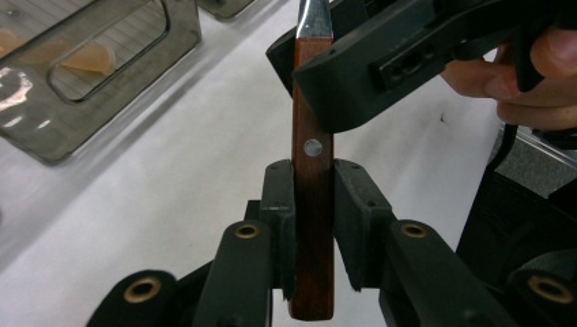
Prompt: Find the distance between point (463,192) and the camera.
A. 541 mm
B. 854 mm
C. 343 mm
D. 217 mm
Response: D

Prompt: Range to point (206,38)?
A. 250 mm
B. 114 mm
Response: A

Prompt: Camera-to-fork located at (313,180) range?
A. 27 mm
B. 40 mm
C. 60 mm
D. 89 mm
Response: D

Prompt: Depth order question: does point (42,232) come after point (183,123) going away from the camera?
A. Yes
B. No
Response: B

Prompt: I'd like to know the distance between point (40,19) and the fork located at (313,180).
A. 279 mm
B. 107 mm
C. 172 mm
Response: A

